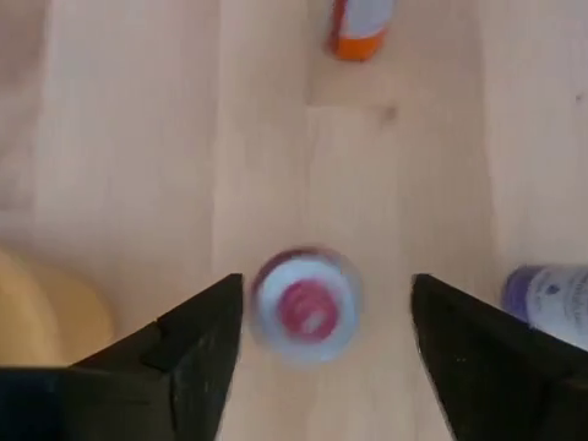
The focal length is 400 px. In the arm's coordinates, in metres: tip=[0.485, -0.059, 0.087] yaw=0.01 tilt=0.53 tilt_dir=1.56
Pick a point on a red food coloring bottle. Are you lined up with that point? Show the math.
Red food coloring bottle: pixel (306, 305)
Where the gripper would land: (322, 293)
Error right in the image ≈ -0.005 m
Error up in the image ≈ -0.003 m
Image right, in the arm's axes = (cos(yaw), sin(yaw)) = (cos(0.01), sin(0.01)) = (1.000, 0.010)
Image up, in the arm's axes = (-sin(yaw), cos(yaw)) = (-0.010, 1.000)
Move = error right × image right + error up × image up = -0.005 × (1.000, 0.010) + (-0.003) × (-0.010, 1.000) = (-0.005, -0.003) m
New position = tip + move = (0.485, -0.059) + (-0.005, -0.003) = (0.480, -0.062) m
Distance to move = √((-0.005)² + (-0.003)²) = 0.006 m
Lined up (within 0.02 m)? 0.006 < 0.02, so yes
